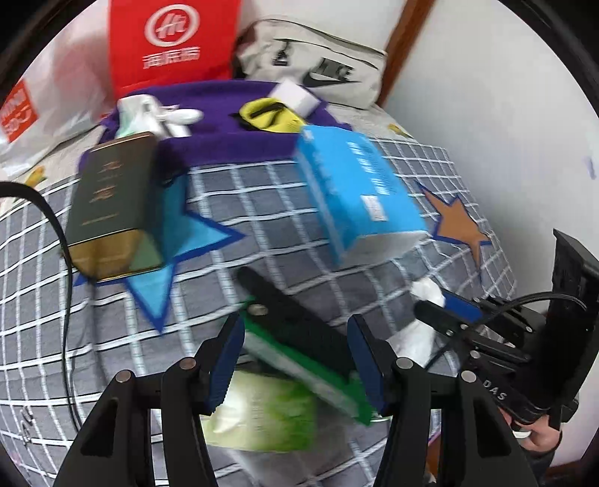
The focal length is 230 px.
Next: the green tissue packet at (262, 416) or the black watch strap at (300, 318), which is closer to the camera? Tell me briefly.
The green tissue packet is the nearer one.
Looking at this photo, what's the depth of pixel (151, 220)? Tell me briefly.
I'd say 13.9 cm.
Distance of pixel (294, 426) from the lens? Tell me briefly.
Roughly 11.6 cm.
